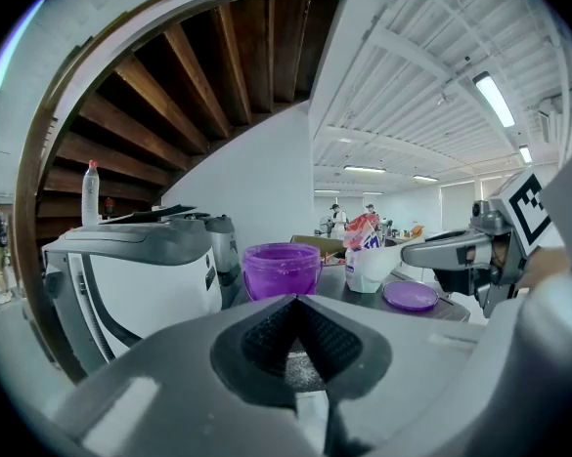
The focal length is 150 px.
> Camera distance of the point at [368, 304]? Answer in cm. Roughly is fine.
about 34 centimetres
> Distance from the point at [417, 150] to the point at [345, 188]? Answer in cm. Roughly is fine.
about 228 centimetres
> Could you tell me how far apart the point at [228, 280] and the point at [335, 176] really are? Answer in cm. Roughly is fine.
about 385 centimetres
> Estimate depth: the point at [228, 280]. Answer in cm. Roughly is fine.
about 104 centimetres
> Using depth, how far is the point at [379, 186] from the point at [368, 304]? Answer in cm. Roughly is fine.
about 517 centimetres
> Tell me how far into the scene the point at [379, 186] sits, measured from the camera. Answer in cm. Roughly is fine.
about 429 centimetres
